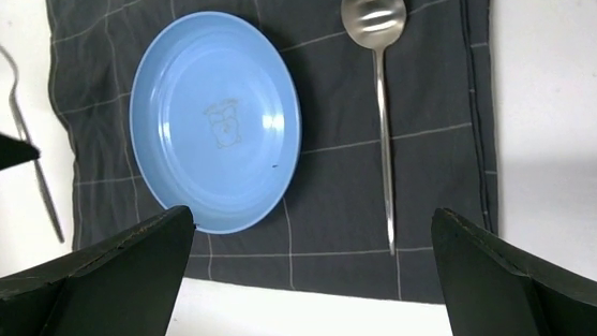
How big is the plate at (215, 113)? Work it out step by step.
Real size ≈ 19.8 cm
Edges: (215, 12), (215, 233)
Size in the image = 233 - 12 = 221 px
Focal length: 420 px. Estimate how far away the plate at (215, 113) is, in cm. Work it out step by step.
Distance = focal length * real size / size in the image = 420 * 19.8 / 221 = 37.6 cm
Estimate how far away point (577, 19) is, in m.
0.267
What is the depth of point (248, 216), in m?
0.382
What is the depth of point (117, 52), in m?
0.450
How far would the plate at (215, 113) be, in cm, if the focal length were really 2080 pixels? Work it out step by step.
Distance = focal length * real size / size in the image = 2080 * 19.8 / 221 = 186.4 cm
